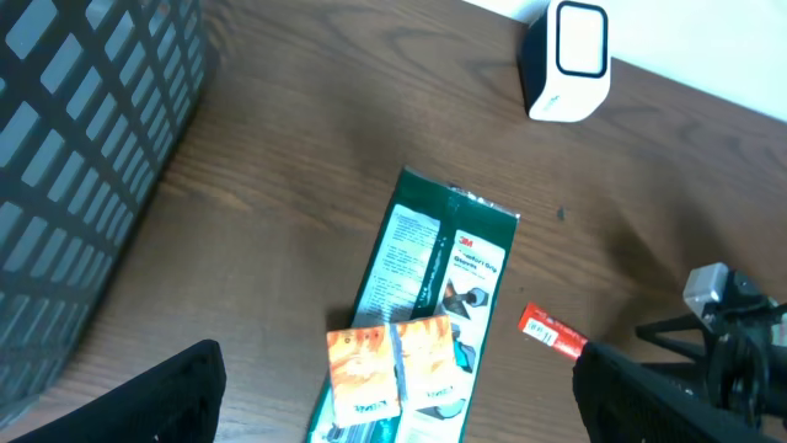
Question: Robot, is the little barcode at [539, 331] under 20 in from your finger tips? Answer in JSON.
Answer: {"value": true}

